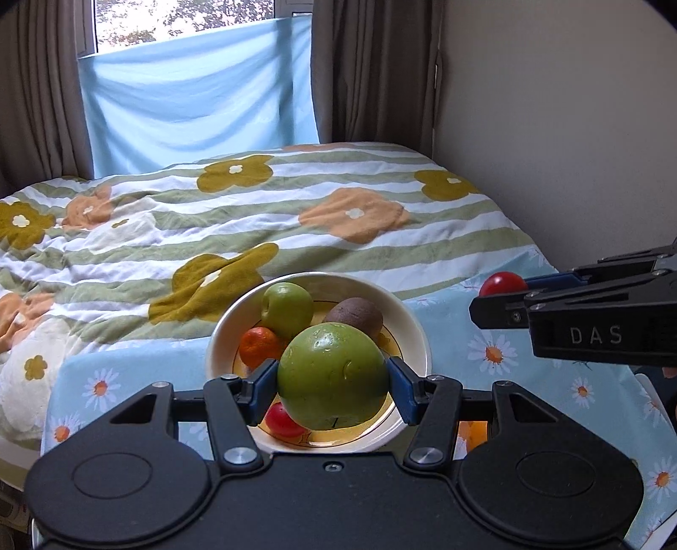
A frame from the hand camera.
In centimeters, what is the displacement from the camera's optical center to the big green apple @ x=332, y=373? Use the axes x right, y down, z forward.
(0.0, 3.1, 12.1)
